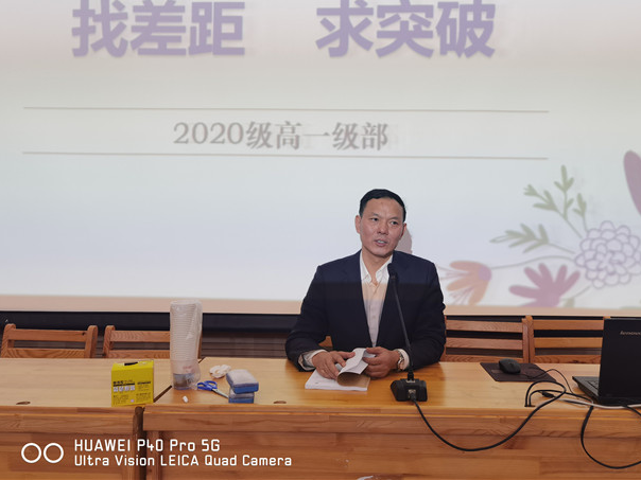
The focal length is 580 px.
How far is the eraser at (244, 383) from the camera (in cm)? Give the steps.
Edges: (226, 381), (257, 381)
Actual size ≈ 8.9 cm
Size in the image = 257 − 226 = 31 px
Distance = focal length × actual size / size in the image = 580 × 8.9 / 31 = 166.5 cm
